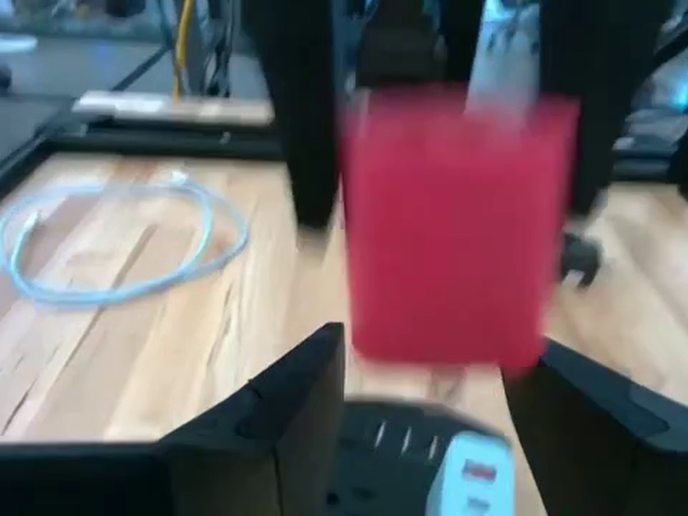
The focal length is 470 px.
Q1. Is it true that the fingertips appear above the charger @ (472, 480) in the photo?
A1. Yes.

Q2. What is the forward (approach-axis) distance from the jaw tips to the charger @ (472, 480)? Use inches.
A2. Around 2.0 in forward.

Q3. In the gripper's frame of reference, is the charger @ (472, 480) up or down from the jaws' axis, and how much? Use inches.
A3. The gripper should go 3.6 in down.

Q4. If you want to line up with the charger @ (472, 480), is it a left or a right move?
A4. The charger @ (472, 480)? right.

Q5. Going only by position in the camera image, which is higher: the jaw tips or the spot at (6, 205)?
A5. In the camera image, the spot at (6, 205) appears higher than the jaw tips.

